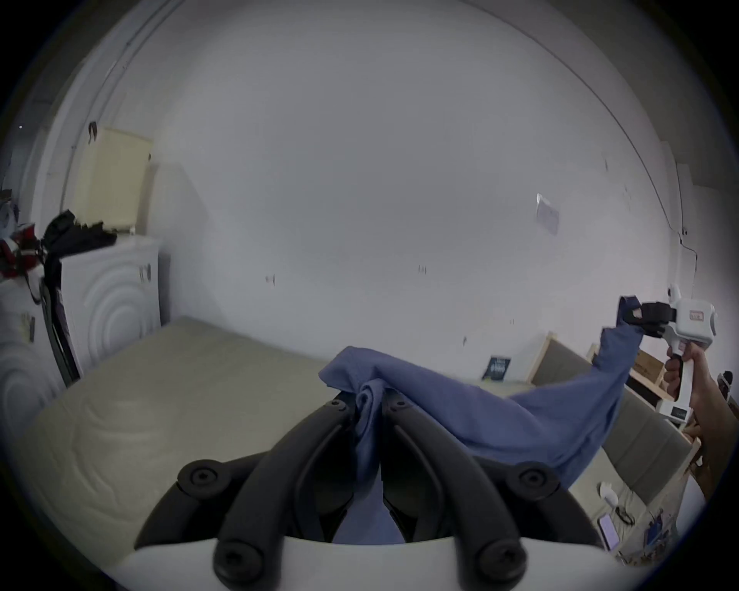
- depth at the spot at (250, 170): 77.4 cm
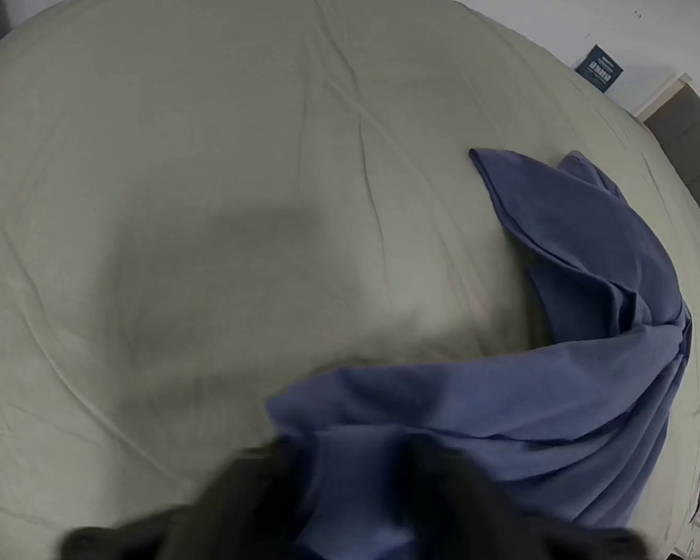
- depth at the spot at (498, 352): 14.4 cm
